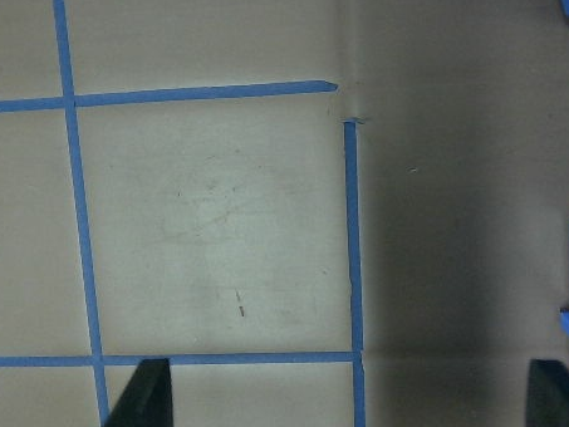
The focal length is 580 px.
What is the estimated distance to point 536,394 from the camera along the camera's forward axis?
5.36 inches

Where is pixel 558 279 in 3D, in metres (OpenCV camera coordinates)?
(0.232, 0.056, 0.492)

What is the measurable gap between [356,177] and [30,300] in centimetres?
32.1

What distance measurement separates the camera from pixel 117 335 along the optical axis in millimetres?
545

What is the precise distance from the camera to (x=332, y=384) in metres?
0.533

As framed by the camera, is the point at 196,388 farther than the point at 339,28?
Yes

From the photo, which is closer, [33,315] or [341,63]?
[341,63]

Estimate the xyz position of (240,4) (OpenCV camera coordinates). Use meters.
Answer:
(-0.036, -0.173, 0.474)

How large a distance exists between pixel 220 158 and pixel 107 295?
166 mm

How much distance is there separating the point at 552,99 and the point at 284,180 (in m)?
0.228

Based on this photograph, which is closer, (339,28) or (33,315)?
(339,28)

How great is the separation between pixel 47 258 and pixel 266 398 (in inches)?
9.41

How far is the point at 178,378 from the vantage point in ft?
1.796

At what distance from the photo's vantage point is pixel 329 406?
53.7 cm

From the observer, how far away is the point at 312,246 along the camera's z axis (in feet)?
1.670

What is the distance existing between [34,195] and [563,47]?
1.533 ft

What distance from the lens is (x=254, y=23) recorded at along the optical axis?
0.476m

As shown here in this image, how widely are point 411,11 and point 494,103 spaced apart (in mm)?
101

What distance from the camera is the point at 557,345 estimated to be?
0.505 meters

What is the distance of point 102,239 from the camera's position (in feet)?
1.730

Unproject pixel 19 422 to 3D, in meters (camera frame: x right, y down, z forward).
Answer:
(-0.256, 0.202, 0.574)
